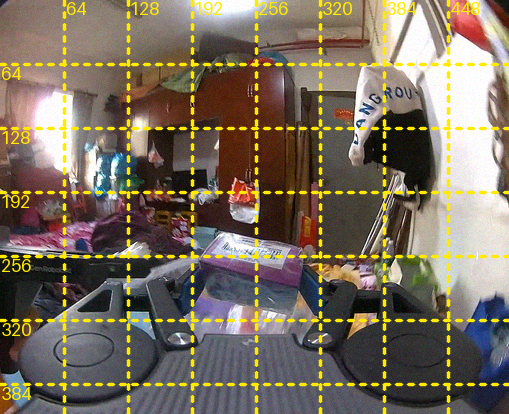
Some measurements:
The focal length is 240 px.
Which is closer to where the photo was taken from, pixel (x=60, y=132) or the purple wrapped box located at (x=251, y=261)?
The purple wrapped box located at (x=251, y=261)

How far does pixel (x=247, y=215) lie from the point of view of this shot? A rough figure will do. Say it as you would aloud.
Two hundred fifty-one centimetres

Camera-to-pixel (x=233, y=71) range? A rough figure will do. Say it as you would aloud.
Two hundred forty-three centimetres

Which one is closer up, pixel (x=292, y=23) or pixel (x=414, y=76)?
Pixel (x=414, y=76)

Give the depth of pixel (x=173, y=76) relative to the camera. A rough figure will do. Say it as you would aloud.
Two hundred seventy-one centimetres

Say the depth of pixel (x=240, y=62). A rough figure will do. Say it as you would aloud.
Two hundred thirty-eight centimetres

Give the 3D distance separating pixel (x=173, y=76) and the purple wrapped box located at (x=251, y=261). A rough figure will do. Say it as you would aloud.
Three hundred thirty-six centimetres

